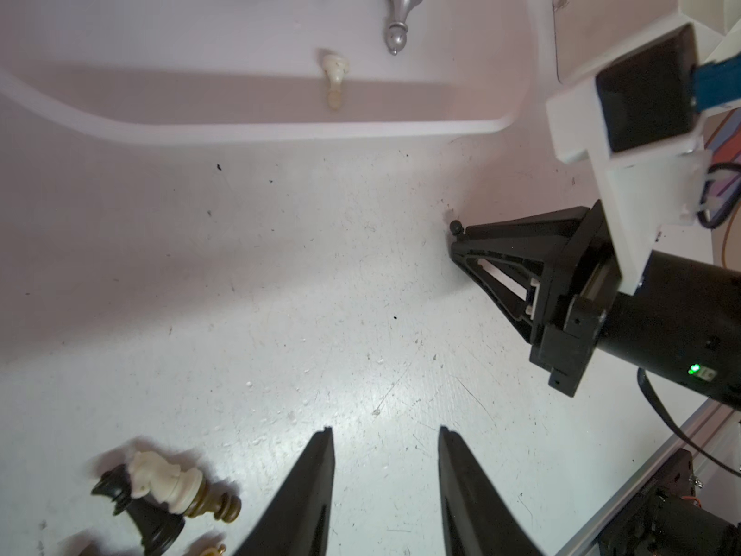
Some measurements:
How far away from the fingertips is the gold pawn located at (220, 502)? roughly 4.7 inches
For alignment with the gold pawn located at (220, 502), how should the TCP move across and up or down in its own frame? 3.3 inches left; 3.2 inches down
